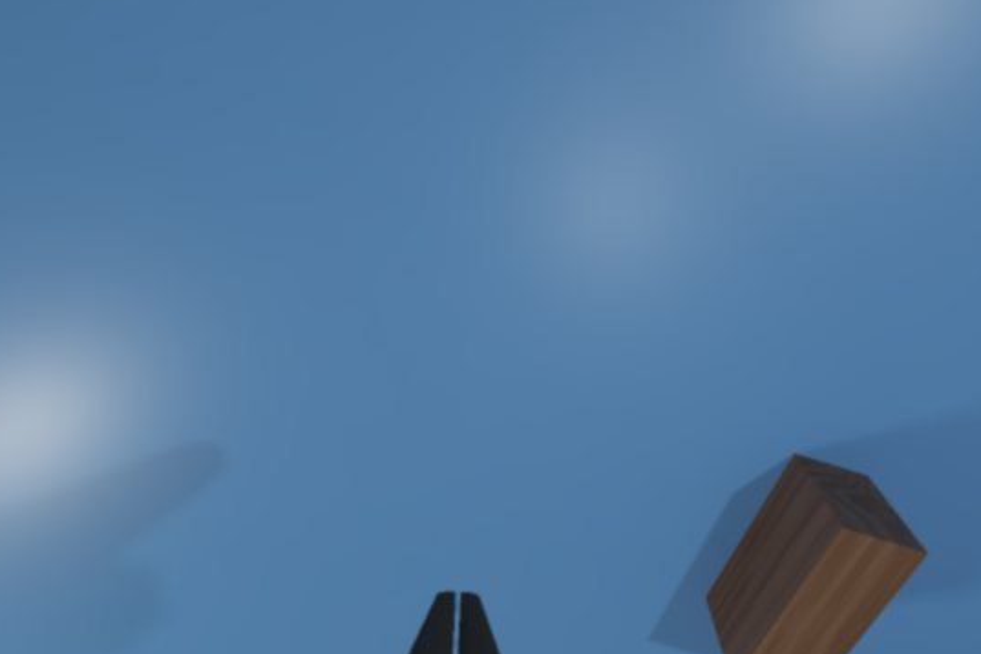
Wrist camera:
Q1. Along the gripper's forward direction, how far do the fingertips have left to the block in m? Digits only.
A1. 0.098

Q2. distance from fingertips to pixel (970, 143) in m? Digits only.
A2. 0.252

Q3. Need the left-right offset of the block wrt the fingertips. (Unit: m)
A3. right 0.138

Q4. From fingertips to pixel (251, 94), what's the distance in m? Digits only.
A4. 0.215

